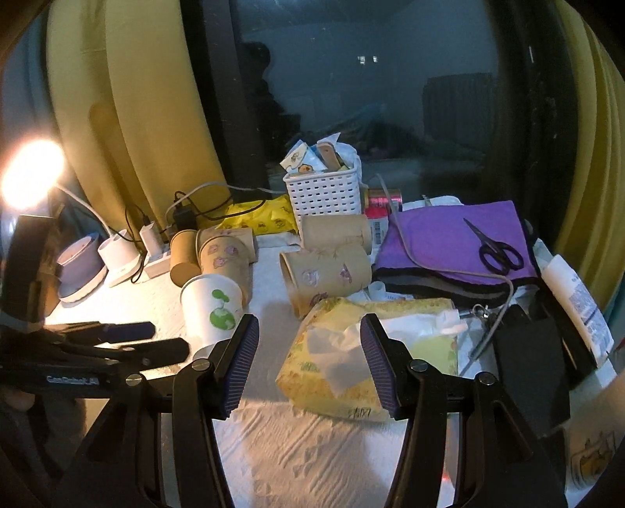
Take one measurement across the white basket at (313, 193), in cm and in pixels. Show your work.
Real size ≈ 9.5 cm
Edges: (290, 201), (358, 185)
Apparent size = √((358 − 290)² + (201 − 185)²) = 70 px
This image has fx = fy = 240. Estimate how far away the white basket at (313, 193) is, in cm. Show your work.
Depth = focal length × real size ÷ apparent size = 240 × 9.5 ÷ 70 = 32.6 cm
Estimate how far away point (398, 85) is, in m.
0.415
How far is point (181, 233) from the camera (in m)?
0.358
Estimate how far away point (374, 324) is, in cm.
10.5
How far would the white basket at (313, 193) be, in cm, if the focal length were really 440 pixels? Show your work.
Depth = focal length × real size ÷ apparent size = 440 × 9.5 ÷ 70 = 59.7 cm
